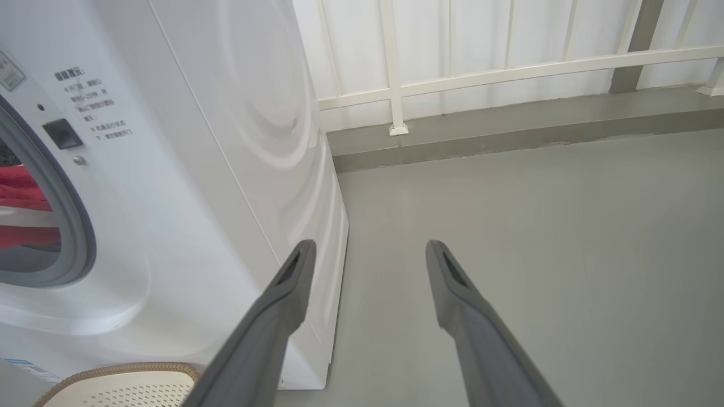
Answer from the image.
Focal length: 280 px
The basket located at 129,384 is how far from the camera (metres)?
0.413 metres

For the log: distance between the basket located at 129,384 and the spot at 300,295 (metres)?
0.543 metres

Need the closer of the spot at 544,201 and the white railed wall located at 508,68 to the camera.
The spot at 544,201

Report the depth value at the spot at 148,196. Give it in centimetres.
21.7 centimetres

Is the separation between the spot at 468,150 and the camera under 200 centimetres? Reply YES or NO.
YES

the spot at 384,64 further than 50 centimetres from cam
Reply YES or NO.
YES

